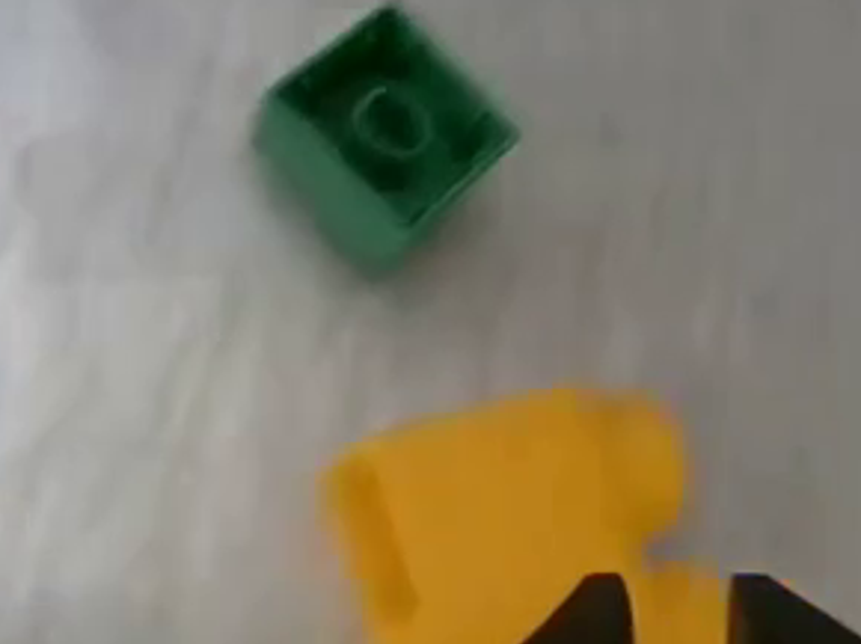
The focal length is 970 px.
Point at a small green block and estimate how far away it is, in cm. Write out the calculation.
Position in the image: (384, 132)
Opposite edges: (306, 64), (447, 209)
Span in pixels = √((447 - 306)² + (209 - 64)²) = 202 px
True span ≈ 3.3 cm
Distance from the camera = focal length × true span / span in pixels = 970 × 3.3 / 202 = 15.8 cm
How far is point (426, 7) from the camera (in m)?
0.194
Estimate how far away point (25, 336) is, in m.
0.149
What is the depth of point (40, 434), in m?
0.148
